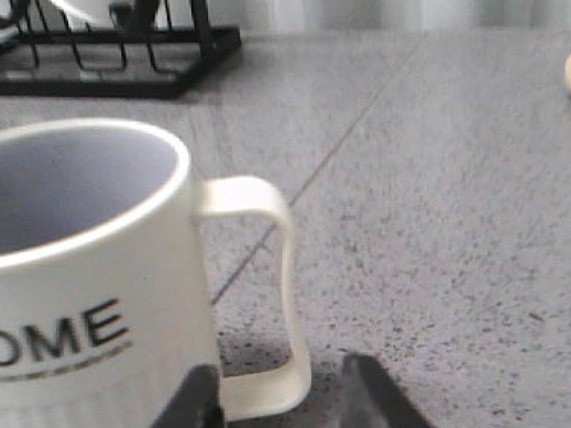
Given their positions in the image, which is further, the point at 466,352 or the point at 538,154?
the point at 538,154

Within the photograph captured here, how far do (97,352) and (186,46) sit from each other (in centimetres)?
47.2

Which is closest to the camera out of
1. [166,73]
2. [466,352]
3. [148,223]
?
[148,223]

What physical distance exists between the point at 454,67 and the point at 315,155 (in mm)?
158

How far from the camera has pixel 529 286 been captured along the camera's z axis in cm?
28.9

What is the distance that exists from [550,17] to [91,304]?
0.535 m

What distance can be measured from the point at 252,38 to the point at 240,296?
0.386 metres

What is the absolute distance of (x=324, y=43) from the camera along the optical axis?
605mm

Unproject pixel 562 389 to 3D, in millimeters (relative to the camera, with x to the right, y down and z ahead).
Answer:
(88, 56, 239)

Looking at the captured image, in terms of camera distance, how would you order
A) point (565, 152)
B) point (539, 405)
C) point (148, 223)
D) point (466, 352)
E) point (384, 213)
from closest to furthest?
point (148, 223) → point (539, 405) → point (466, 352) → point (384, 213) → point (565, 152)

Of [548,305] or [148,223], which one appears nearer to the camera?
[148,223]

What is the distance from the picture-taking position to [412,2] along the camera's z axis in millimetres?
620

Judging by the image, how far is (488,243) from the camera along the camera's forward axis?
319 mm

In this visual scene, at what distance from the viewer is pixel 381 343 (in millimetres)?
268

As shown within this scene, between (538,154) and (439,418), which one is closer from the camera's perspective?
(439,418)

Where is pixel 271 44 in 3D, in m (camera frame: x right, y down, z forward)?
(-0.012, -0.141, 0.622)

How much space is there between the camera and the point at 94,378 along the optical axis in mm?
175

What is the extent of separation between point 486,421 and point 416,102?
0.276 metres

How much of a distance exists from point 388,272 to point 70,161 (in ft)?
0.473

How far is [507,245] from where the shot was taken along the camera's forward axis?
0.316 m

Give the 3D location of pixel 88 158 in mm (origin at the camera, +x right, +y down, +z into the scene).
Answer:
(-57, -16, 215)

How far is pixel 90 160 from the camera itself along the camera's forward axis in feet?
0.706

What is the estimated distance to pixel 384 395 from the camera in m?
0.099
